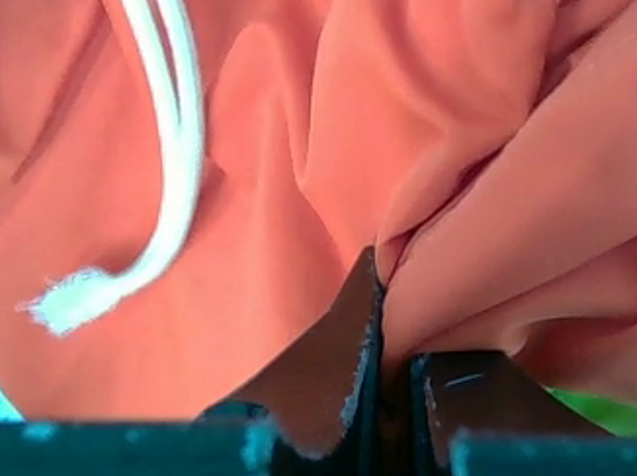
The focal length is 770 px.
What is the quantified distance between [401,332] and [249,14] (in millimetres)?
108

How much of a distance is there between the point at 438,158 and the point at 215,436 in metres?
0.103

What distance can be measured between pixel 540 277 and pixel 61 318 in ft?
0.525

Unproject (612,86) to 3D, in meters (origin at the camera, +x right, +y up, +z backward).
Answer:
(0.043, 0.022, -0.109)

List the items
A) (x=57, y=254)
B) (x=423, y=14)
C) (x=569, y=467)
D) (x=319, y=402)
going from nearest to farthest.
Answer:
(x=569, y=467) < (x=319, y=402) < (x=423, y=14) < (x=57, y=254)

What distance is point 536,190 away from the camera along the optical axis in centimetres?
11.0

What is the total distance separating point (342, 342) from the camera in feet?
0.338

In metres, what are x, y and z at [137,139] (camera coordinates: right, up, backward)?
(-0.049, 0.027, -0.216)

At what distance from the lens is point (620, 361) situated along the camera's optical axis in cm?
12.2

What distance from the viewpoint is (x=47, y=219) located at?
22.9cm

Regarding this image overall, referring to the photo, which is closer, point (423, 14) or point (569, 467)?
point (569, 467)

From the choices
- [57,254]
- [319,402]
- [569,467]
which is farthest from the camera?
[57,254]

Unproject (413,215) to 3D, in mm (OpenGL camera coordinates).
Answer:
(16, 4, -131)

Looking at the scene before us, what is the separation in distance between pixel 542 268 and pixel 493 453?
8.2 cm

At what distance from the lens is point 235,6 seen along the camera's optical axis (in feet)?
0.622

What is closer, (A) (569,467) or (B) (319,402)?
(A) (569,467)

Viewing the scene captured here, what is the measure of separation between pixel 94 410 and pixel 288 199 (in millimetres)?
98

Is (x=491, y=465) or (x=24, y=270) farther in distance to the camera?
(x=24, y=270)

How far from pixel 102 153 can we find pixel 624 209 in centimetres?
15.5

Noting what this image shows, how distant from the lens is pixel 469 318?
0.362 feet

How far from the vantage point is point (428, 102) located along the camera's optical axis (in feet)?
0.445

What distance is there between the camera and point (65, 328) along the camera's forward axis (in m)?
0.230

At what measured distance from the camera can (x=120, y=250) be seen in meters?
0.222
